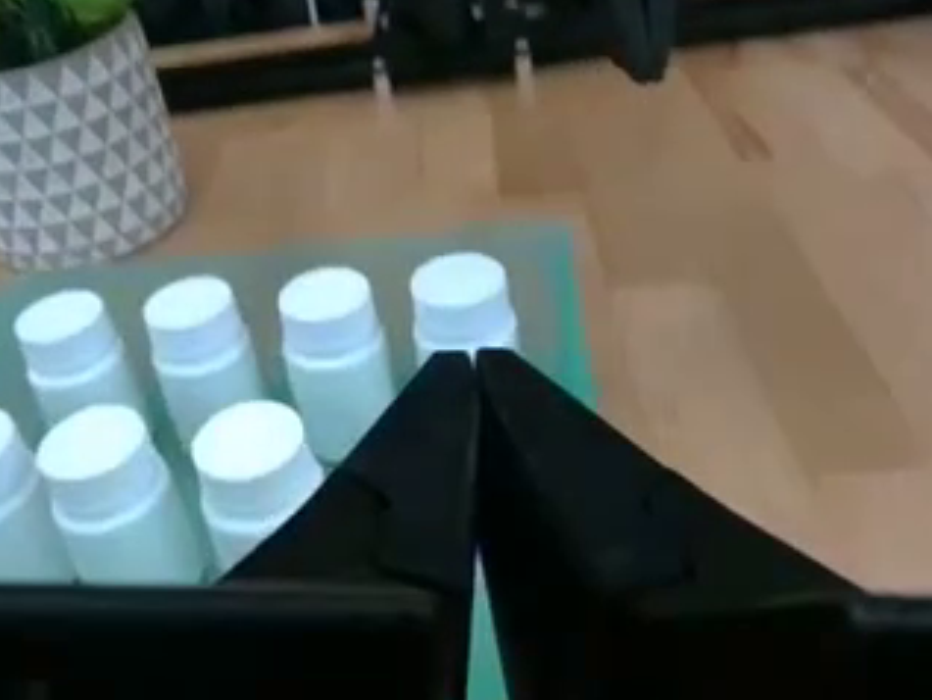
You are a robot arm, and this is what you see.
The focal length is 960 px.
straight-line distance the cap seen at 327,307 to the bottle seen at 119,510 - 10.3 centimeters
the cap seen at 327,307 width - 3.5 centimeters
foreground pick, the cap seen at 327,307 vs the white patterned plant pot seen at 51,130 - The cap
